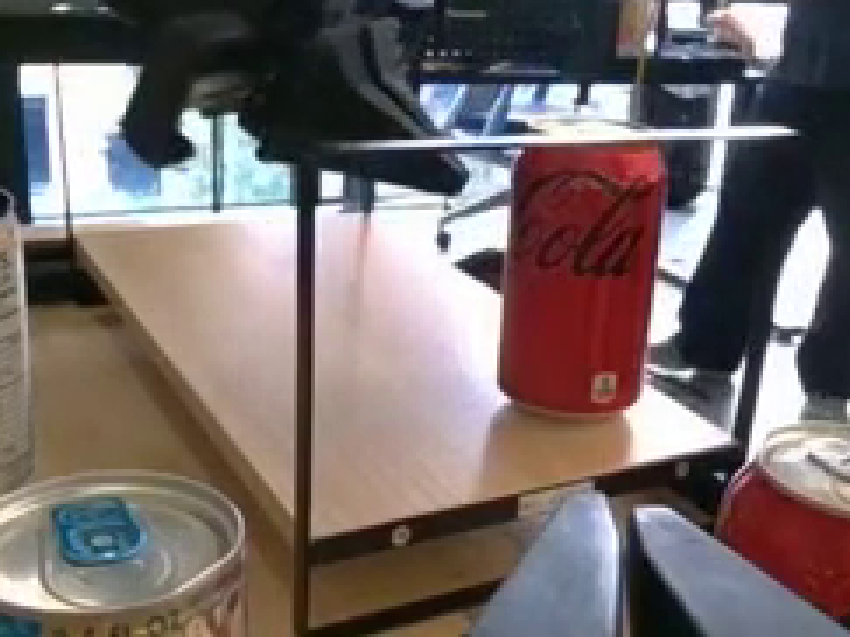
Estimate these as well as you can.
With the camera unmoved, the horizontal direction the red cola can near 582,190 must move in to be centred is left.
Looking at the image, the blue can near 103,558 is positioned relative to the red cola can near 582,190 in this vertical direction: down.
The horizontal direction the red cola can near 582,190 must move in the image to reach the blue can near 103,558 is left.
